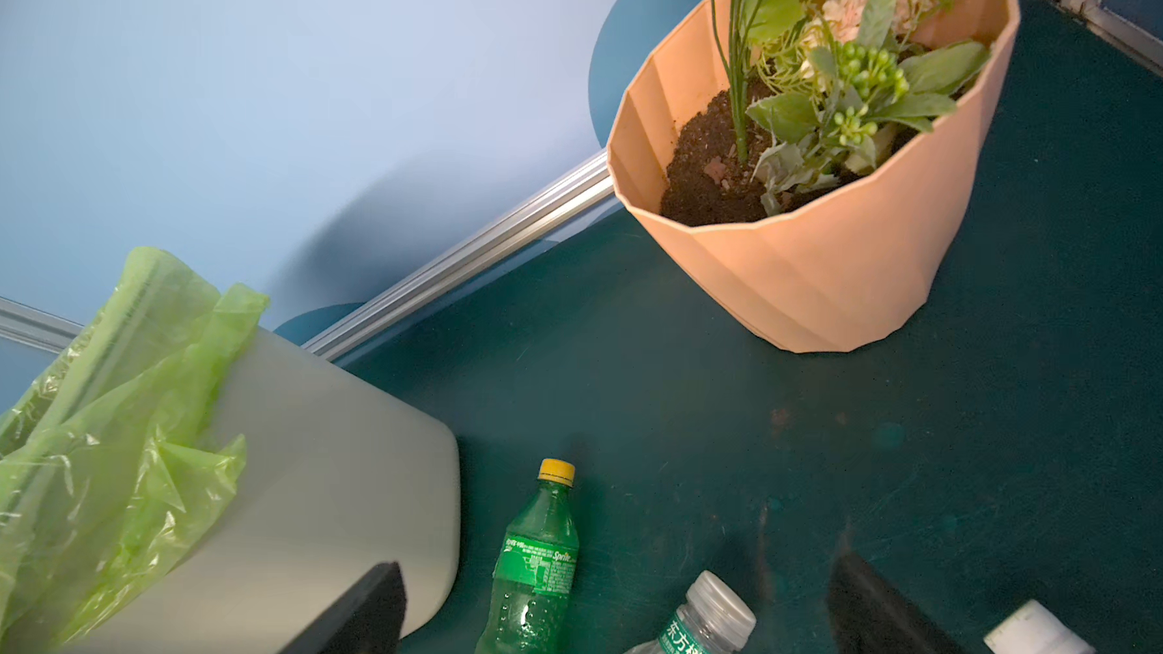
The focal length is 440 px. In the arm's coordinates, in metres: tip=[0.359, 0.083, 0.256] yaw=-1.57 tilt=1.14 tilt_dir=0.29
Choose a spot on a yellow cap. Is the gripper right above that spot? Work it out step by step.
Yellow cap: pixel (555, 471)
Spot straight below the gripper: (810, 621)
Offset right in the image ~ -0.171 m
Offset up in the image ~ 0.106 m
Image right, in the arm's axes = (cos(yaw), sin(yaw)) = (cos(-1.57), sin(-1.57)) = (0.001, -1.000)
Image up, in the arm's axes = (-sin(yaw), cos(yaw)) = (1.000, 0.001)
Move = offset right * image right + offset up * image up = -0.171 * (0.001, -1.000) + 0.106 * (1.000, 0.001) = (0.106, 0.171) m
Goal = tip + move = (0.359, 0.083) + (0.106, 0.171) = (0.465, 0.254) m
Distance to move = sqrt(0.106**2 + 0.171**2) = 0.201 m
Lined up (within 0.02 m)? 0.201 >= 0.02, so no
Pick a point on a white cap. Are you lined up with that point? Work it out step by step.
White cap: pixel (1040, 650)
Spot straight below the gripper: (810, 621)
Offset right in the image ~ 0.098 m
Offset up in the image ~ -0.014 m
Image right, in the arm's axes = (cos(yaw), sin(yaw)) = (cos(-1.57), sin(-1.57)) = (0.001, -1.000)
Image up, in the arm's axes = (-sin(yaw), cos(yaw)) = (1.000, 0.001)
Move = offset right * image right + offset up * image up = 0.098 * (0.001, -1.000) + (-0.014) * (1.000, 0.001) = (-0.014, -0.098) m
Goal = tip + move = (0.359, 0.083) + (-0.014, -0.098) = (0.345, -0.015) m
Distance to move = sqrt((-0.014)**2 + (-0.098)**2) = 0.099 m
Lined up (within 0.02 m)? 0.099 >= 0.02, so no
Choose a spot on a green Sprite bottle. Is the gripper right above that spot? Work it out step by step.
Green Sprite bottle: pixel (516, 653)
Spot straight below the gripper: (810, 621)
Offset right in the image ~ -0.194 m
Offset up in the image ~ -0.014 m
Image right, in the arm's axes = (cos(yaw), sin(yaw)) = (cos(-1.57), sin(-1.57)) = (0.001, -1.000)
Image up, in the arm's axes = (-sin(yaw), cos(yaw)) = (1.000, 0.001)
Move = offset right * image right + offset up * image up = -0.194 * (0.001, -1.000) + (-0.014) * (1.000, 0.001) = (-0.014, 0.194) m
Goal = tip + move = (0.359, 0.083) + (-0.014, 0.194) = (0.345, 0.277) m
Distance to move = sqrt((-0.014)**2 + 0.194**2) = 0.195 m
Lined up (within 0.02 m)? 0.195 >= 0.02, so no
